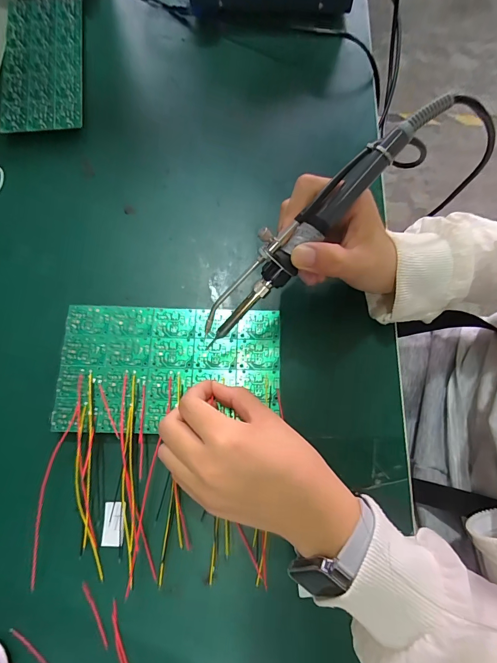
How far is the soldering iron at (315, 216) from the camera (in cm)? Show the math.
Opposite edges: (439, 98), (208, 334)
Actual span across the line of sight ≈ 21.4 cm
Span in pixels = √((439 − 208)² + (334 − 98)²) = 330 px
Focal length ≈ 360 px
Depth = focal length × actual span / span in pixels = 360 × 21.4 / 330 = 23.3 cm
